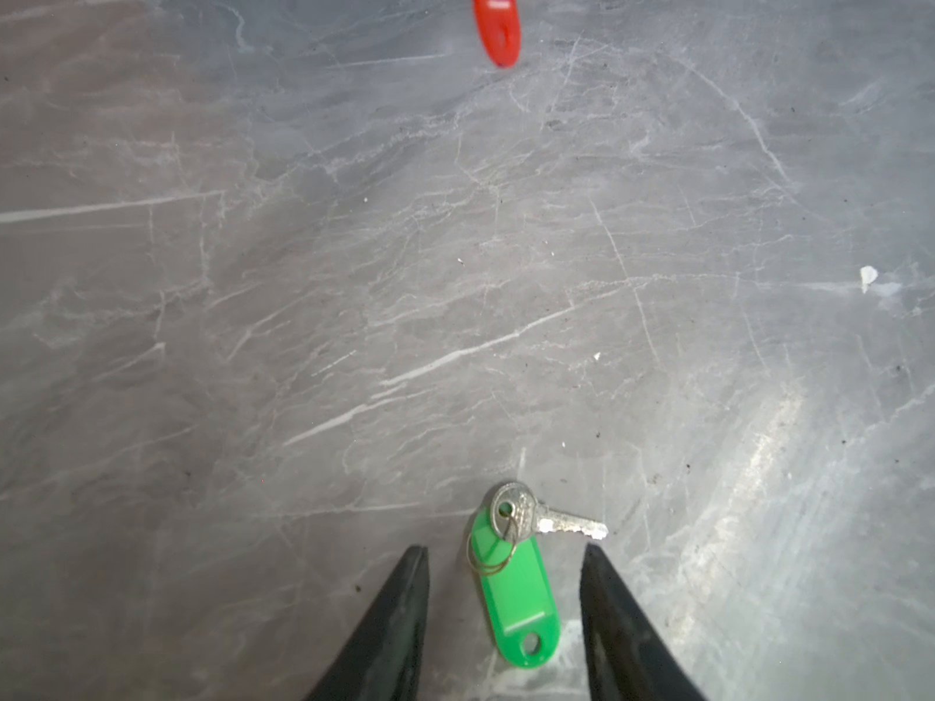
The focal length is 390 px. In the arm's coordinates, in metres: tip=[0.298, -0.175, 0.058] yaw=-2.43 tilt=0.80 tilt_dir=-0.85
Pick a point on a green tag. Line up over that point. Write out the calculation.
Green tag: at (518, 597)
Where the gripper would land: (501, 544)
Offset right in the image: about 0.005 m
Offset up in the image: about -0.015 m
Image right, in the arm's axes = (cos(yaw), sin(yaw)) = (cos(-2.43), sin(-2.43)) = (-0.757, -0.653)
Image up, in the arm's axes = (-sin(yaw), cos(yaw)) = (0.653, -0.757)
Move = offset right * image right + offset up * image up = 0.005 * (-0.757, -0.653) + (-0.015) * (0.653, -0.757) = (-0.014, 0.008) m
Goal = tip + move = (0.298, -0.175) + (-0.014, 0.008) = (0.284, -0.167) m
Length of the move = sqrt((-0.014)^2 + 0.008^2) = 0.016 m
Already lined up (within 0.02 m)? 0.016 < 0.02, so yes
